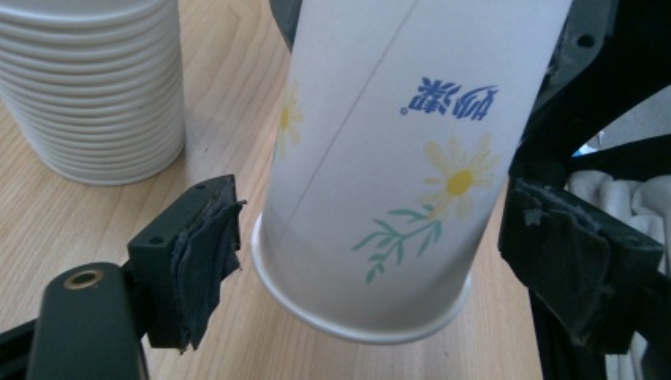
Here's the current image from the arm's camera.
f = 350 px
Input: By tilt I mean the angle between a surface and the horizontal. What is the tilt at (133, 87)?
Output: roughly 88 degrees
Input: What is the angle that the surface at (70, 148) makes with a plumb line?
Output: roughly 1 degree
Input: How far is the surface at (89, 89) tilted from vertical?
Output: roughly 2 degrees
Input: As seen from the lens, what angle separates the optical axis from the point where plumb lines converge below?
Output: roughly 36 degrees
